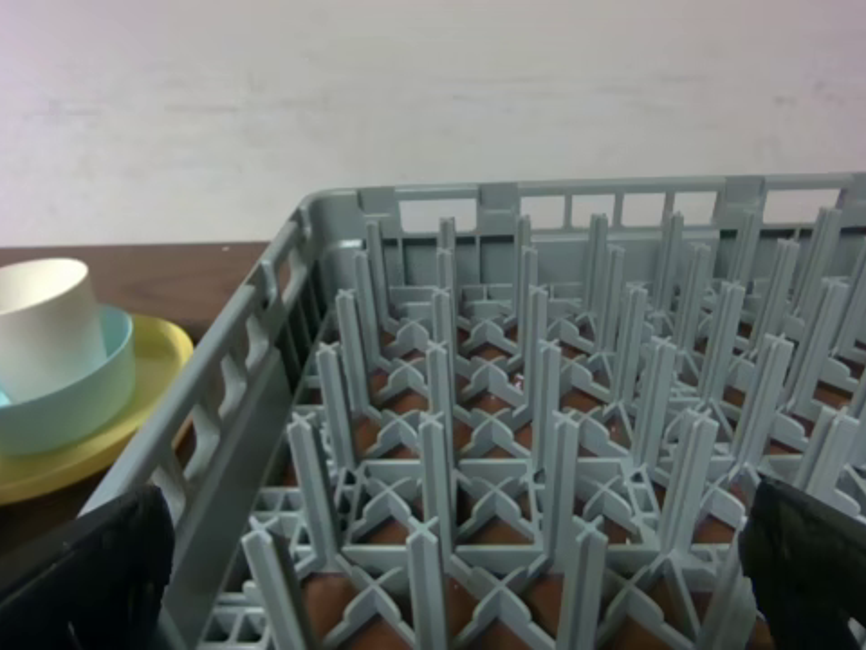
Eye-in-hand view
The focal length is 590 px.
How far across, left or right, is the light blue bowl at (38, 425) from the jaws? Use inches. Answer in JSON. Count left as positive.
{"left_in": 9.4}
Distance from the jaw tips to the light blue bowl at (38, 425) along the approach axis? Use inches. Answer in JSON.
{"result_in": 8.2}
